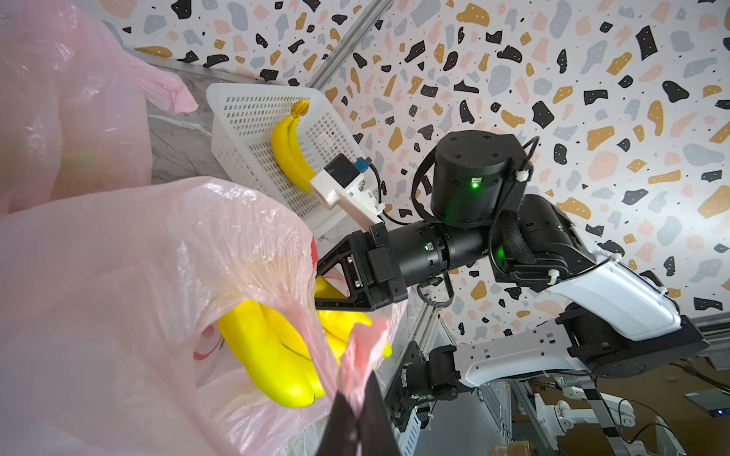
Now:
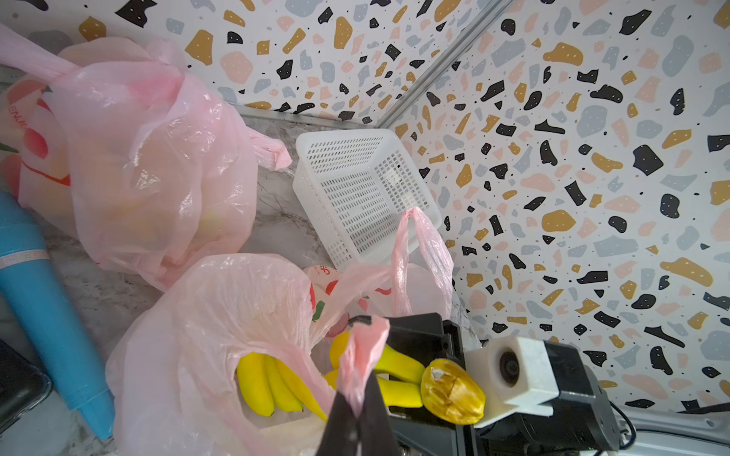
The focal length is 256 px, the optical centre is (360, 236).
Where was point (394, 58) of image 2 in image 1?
[314, 9]
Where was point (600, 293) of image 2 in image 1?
hidden
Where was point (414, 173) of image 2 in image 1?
[347, 135]
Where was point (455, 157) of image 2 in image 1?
[386, 121]
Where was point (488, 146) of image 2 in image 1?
[415, 108]
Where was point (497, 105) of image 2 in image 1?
[420, 66]
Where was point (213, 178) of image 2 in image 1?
[78, 105]
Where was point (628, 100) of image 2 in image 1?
[526, 60]
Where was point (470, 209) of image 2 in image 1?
[403, 171]
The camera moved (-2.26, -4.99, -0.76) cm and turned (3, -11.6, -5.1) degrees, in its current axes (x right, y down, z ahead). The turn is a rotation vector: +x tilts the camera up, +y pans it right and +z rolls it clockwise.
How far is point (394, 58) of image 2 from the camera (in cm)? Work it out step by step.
In image 1: (314, 9)
Lens distortion: small, but non-square pixels can throw off triangulation
Estimated depth ≈ 61.7 cm
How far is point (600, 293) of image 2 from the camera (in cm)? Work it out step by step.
In image 1: hidden, so can't triangulate
Estimated depth ≈ 61.0 cm
